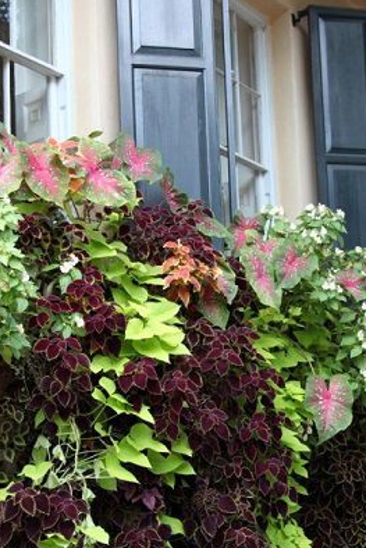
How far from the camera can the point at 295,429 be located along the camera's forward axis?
4118 millimetres

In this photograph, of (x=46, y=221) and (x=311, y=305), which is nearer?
(x=46, y=221)

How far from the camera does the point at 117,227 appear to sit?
12.2 ft

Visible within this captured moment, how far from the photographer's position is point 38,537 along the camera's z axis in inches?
116

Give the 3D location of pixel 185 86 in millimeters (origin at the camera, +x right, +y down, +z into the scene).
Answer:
(15, -919, 4595)

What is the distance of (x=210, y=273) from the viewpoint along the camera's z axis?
3683mm

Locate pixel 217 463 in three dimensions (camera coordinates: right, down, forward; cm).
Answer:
(14, 77, 361)

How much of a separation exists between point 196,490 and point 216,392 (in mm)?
405

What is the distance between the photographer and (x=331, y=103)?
6353 millimetres

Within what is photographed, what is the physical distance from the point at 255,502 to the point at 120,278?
1117 millimetres

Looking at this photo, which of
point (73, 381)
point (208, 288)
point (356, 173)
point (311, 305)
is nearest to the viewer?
point (73, 381)

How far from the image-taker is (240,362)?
3611 millimetres

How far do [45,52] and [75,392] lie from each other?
83.4 inches

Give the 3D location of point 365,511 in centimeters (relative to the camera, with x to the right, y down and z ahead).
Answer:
(96, 124, 464)

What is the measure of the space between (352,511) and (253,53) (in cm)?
334

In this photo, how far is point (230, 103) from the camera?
4.83m

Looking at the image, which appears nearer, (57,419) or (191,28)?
(57,419)

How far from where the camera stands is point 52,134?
4.48 metres

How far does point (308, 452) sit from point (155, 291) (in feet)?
4.02

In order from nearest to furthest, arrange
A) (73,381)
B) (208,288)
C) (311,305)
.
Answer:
1. (73,381)
2. (208,288)
3. (311,305)

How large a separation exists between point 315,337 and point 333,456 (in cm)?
63

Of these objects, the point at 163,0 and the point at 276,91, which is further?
the point at 276,91

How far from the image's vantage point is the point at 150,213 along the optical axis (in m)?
3.90
